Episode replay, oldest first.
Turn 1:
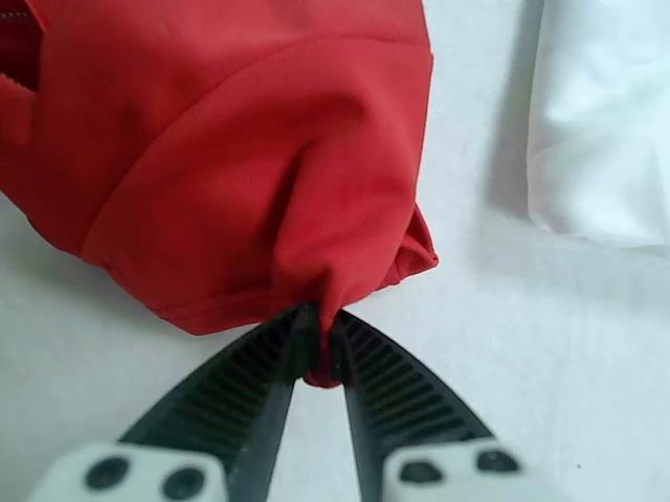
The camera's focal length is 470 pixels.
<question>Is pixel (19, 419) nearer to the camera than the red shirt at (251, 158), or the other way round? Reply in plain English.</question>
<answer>It looks like the red shirt at (251, 158) is nearer.</answer>
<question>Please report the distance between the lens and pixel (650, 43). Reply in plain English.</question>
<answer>It's 18.1 cm away.</answer>
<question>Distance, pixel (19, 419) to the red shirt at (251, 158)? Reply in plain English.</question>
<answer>About 12.5 cm.</answer>
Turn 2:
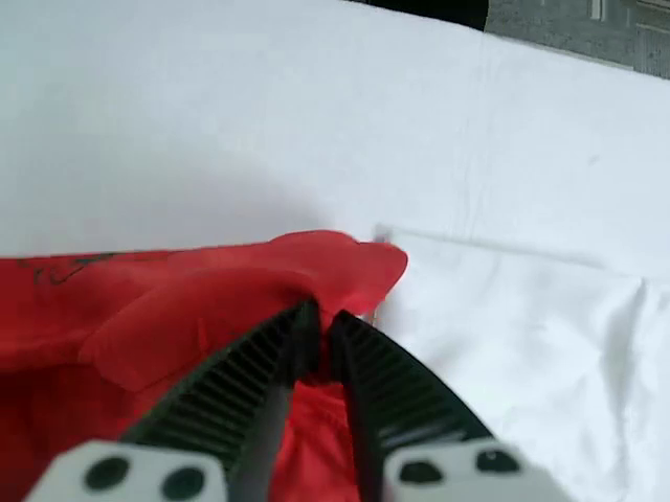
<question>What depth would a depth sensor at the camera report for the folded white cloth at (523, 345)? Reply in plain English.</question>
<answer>Somewhere near 28.8 cm.</answer>
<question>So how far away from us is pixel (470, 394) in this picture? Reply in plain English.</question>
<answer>About 26.8 cm from the camera.</answer>
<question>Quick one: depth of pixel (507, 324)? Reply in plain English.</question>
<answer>It's 29.2 cm away.</answer>
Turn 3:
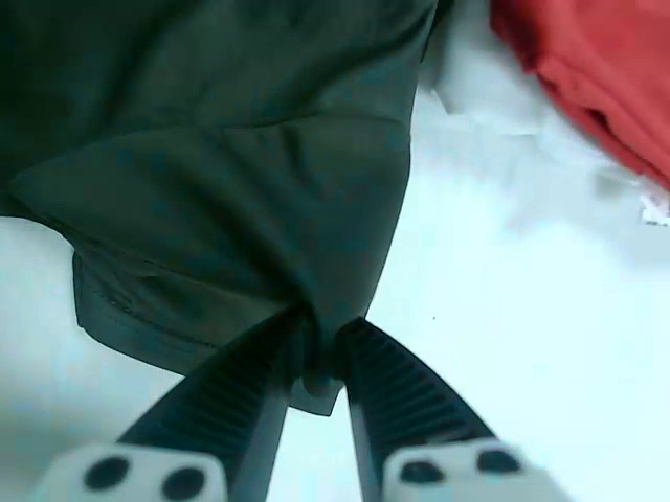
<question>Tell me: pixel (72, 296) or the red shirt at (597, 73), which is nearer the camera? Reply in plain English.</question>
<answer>The closer one is the red shirt at (597, 73).</answer>
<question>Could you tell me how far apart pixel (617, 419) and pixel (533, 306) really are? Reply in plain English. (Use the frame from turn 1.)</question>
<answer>Around 5.2 cm, point to point.</answer>
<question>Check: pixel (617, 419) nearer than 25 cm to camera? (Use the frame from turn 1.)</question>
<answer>Yes</answer>
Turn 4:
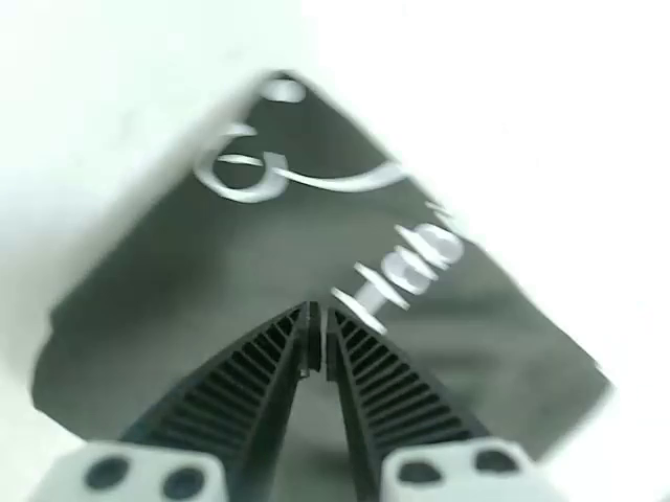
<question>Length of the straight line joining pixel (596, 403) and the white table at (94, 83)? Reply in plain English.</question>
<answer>24.9 cm</answer>
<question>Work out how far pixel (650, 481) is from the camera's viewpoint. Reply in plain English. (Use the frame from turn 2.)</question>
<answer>It's about 28.0 cm away.</answer>
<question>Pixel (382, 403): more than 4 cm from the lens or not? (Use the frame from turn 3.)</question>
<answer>Yes</answer>
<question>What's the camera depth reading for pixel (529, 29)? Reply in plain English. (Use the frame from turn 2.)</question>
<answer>It's about 123.6 cm away.</answer>
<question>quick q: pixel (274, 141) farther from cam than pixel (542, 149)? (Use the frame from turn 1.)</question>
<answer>No</answer>
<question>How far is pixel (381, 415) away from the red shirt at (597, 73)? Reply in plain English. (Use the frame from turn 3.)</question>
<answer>Around 12.8 cm, point to point.</answer>
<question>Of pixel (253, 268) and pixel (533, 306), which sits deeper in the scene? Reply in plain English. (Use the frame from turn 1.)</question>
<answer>Pixel (533, 306).</answer>
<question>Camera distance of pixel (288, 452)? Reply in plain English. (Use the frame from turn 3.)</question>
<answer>It's about 21.3 cm away.</answer>
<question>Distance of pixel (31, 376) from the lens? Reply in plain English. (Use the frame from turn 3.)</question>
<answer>It's roughly 19.7 cm from the lens.</answer>
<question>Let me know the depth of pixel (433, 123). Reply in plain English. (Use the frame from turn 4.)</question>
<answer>Estimated at 19.8 cm.</answer>
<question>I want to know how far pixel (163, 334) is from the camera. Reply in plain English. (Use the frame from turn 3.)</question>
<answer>Around 18.7 cm.</answer>
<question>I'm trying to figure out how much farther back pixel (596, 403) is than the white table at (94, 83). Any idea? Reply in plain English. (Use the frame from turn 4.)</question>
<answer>Looks like 4.0 cm.</answer>
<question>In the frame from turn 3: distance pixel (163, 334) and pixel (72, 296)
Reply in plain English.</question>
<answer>roughly 4.3 cm</answer>
